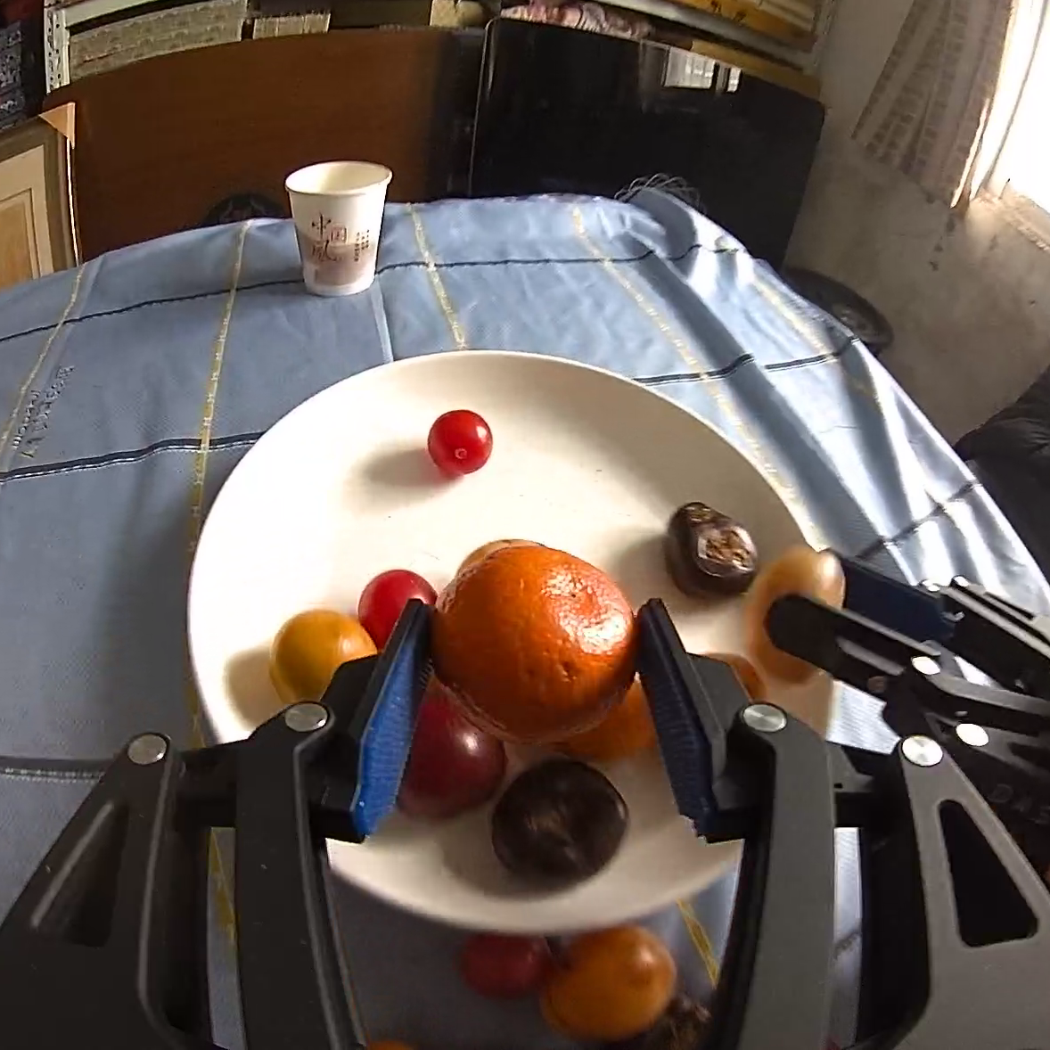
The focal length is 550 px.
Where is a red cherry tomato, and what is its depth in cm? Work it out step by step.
Pixel: (459, 442)
Opposite edges: (430, 457), (489, 427)
Size in the image = sqrt((489 - 430)**2 + (457 - 427)**2) = 66 px
True size ~ 3.0 cm
Distance = focal length * true size / size in the image = 550 * 3.0 / 66 = 25.0 cm
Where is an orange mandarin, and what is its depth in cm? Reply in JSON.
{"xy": [535, 641], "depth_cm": 10.0}
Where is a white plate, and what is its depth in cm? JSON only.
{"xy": [364, 480], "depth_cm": 24.0}
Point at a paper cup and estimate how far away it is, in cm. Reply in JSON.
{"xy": [339, 226], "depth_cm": 31.5}
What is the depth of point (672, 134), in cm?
106.6
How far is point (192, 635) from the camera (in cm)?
15.0
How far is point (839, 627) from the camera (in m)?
0.129
